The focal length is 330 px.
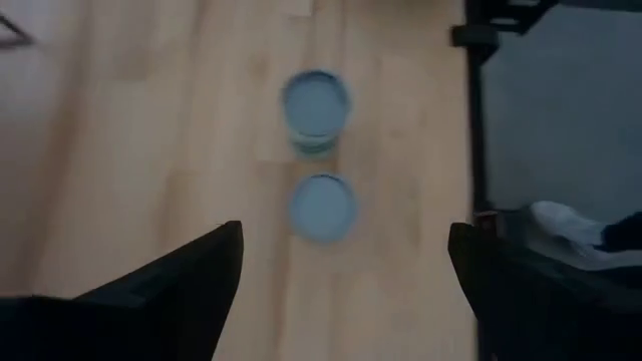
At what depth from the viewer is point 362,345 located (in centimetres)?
33.0

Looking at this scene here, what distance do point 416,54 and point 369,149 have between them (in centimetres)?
14.0

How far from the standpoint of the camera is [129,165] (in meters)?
0.357

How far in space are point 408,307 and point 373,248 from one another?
2.78 inches

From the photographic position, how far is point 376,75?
39.3 cm

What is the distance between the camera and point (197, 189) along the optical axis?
355mm

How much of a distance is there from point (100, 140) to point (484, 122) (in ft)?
1.458

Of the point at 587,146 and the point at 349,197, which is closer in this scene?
the point at 349,197

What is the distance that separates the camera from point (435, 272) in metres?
0.348

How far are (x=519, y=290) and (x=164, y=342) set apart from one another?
0.255 feet

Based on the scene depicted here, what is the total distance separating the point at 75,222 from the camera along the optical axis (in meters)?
0.341

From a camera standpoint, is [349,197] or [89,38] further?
[89,38]

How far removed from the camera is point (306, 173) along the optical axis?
36.4 centimetres

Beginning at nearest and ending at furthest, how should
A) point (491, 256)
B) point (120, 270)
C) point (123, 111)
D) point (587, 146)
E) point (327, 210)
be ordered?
point (491, 256) < point (327, 210) < point (120, 270) < point (123, 111) < point (587, 146)

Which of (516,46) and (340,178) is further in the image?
(516,46)

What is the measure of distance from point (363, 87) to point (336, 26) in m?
0.089

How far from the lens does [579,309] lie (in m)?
0.060

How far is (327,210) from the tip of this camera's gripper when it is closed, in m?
0.199

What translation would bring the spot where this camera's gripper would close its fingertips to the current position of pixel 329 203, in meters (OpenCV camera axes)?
(-0.004, -0.001, 0.200)

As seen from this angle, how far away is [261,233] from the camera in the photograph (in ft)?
1.143

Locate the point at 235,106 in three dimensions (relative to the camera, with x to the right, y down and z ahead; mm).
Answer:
(-102, -90, 377)

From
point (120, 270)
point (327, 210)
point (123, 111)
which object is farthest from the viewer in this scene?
point (123, 111)

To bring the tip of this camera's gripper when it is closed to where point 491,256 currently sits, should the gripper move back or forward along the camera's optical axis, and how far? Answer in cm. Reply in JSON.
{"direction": "back", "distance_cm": 2.5}

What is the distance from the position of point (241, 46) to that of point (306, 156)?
164mm

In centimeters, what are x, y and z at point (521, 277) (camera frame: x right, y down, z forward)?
(4.6, 2.2, 7.4)

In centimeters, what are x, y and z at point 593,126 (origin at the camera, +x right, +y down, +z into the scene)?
(109.0, -23.0, 129.6)

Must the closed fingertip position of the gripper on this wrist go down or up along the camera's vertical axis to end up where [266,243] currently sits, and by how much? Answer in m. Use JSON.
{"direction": "down", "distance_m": 0.044}
